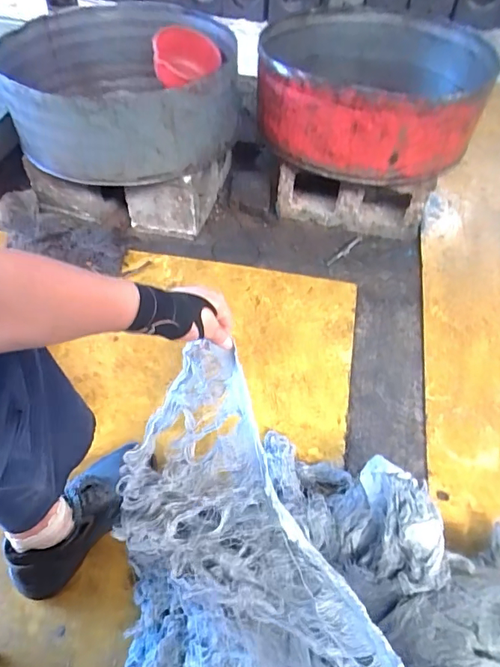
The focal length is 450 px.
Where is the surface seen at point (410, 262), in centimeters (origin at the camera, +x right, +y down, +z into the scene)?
(40.0, -17.7, 113.0)

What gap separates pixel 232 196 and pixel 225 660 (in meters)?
1.046

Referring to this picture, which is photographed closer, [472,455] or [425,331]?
[472,455]

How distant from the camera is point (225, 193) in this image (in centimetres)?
128.5

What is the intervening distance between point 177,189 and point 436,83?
0.758 meters

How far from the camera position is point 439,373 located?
933 millimetres

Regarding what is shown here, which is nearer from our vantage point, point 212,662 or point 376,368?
point 212,662

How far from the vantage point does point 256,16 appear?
7.400 feet

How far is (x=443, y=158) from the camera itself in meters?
1.033

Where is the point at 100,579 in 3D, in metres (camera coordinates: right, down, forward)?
(-0.228, 0.376, 0.688)

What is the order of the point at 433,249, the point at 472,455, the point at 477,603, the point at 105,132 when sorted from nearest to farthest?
the point at 477,603, the point at 472,455, the point at 105,132, the point at 433,249

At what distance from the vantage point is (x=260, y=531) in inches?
19.21

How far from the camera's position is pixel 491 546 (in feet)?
2.282

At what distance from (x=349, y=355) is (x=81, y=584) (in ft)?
2.079

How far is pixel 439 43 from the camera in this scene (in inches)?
46.27

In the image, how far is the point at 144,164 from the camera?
1001mm

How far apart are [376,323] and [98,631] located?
0.769m

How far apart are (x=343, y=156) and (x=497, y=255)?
19.57 inches

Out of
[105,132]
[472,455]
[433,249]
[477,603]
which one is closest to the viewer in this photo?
[477,603]

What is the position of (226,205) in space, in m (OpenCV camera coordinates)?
(-0.065, -0.353, 1.252)

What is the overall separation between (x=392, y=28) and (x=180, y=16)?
1.843 ft

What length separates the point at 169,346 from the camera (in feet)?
3.198
